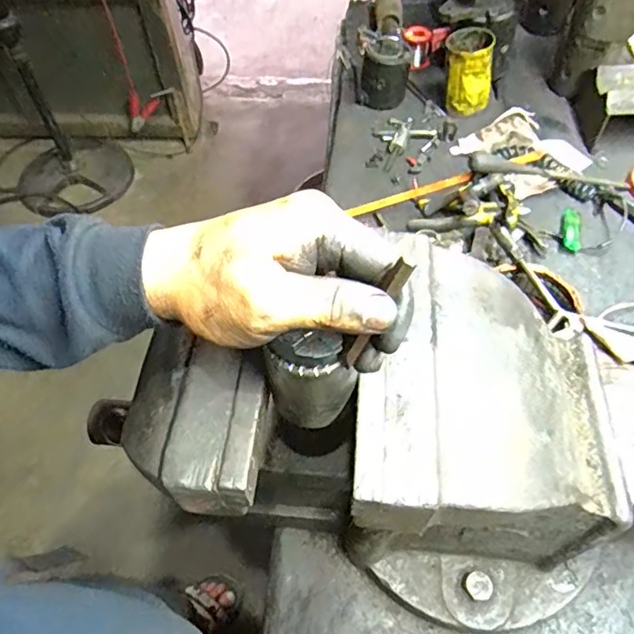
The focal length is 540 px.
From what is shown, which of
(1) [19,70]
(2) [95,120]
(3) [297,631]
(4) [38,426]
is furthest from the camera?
(2) [95,120]

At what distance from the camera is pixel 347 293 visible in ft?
0.801

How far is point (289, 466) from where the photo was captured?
0.424 m

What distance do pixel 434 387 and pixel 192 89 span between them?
190.3cm

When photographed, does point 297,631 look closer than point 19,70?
Yes

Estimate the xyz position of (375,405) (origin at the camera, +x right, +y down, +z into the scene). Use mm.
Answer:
(34, 51, 314)

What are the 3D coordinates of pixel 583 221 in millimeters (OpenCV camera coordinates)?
(366, -132, 738)

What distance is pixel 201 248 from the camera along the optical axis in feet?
0.822

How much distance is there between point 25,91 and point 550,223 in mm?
1756

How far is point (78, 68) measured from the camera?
1.765 metres

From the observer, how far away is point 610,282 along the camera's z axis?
682mm

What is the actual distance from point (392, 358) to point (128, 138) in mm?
1916

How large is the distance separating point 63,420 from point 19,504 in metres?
0.224

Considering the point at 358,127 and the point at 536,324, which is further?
the point at 358,127

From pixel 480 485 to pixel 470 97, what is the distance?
72.5cm

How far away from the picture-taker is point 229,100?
2.094 meters

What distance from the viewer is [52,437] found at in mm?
1413

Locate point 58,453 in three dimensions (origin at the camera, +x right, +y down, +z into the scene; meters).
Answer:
(-0.674, 0.356, 1.401)

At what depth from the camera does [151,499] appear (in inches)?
53.09

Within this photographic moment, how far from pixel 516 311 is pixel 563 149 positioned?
52.9 cm

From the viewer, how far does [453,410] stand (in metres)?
0.323

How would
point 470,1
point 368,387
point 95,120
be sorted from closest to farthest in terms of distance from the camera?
point 368,387
point 470,1
point 95,120

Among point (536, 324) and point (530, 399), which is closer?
point (530, 399)
